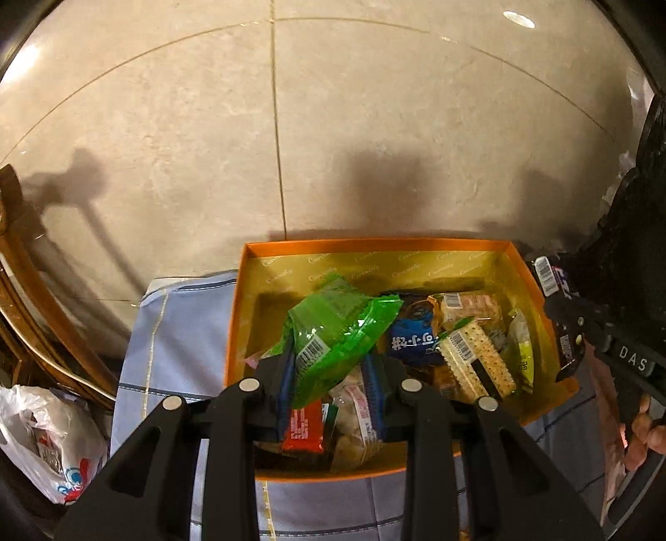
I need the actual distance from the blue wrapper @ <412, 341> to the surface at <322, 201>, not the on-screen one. about 186 mm
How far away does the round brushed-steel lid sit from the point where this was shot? round brushed-steel lid not found
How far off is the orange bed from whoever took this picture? no orange bed in this image
